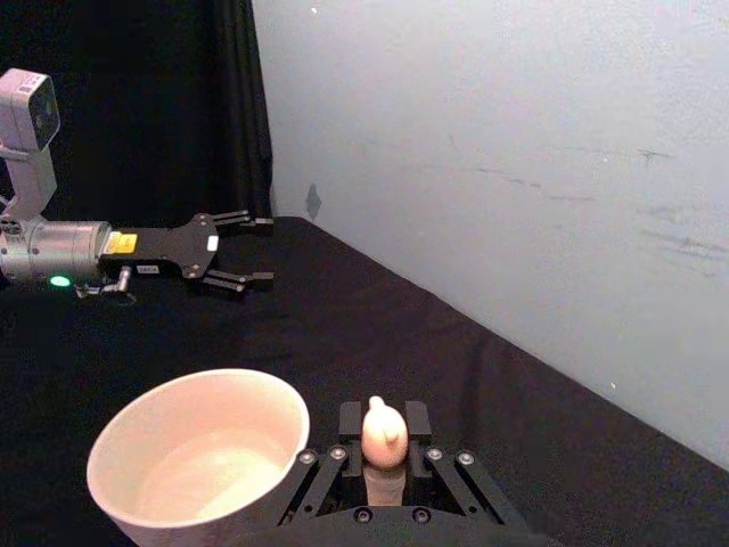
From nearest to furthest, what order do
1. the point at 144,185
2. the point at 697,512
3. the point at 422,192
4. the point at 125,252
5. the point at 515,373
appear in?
the point at 697,512 < the point at 125,252 < the point at 515,373 < the point at 422,192 < the point at 144,185

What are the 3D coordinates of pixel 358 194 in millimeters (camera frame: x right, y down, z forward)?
(-6, -129, 733)

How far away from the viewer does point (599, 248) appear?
0.396m

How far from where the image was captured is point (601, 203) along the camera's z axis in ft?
1.266

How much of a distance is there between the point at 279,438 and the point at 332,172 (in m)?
0.556

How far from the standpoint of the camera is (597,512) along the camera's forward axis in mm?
308

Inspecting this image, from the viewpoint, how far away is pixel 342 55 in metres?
0.677

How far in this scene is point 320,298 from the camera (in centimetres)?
60.4

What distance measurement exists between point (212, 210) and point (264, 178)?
141 millimetres

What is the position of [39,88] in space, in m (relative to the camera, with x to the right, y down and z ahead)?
(-0.215, -0.123, 0.295)

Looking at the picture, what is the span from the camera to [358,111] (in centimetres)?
67.6

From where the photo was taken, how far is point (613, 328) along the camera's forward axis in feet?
1.322

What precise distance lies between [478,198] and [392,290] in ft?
0.592

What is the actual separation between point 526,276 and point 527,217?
6.3cm

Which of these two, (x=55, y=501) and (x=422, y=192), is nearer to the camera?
(x=55, y=501)

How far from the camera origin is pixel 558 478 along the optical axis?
33.3 cm

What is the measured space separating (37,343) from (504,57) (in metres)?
0.584

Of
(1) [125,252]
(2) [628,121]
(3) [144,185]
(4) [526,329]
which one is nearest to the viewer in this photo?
(2) [628,121]

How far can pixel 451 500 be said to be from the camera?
0.391ft

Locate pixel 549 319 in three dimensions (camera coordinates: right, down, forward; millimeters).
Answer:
(194, 47, 462)

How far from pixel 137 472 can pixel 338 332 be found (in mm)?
268

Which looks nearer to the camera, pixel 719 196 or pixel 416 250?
pixel 719 196

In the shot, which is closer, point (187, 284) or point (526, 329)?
point (187, 284)
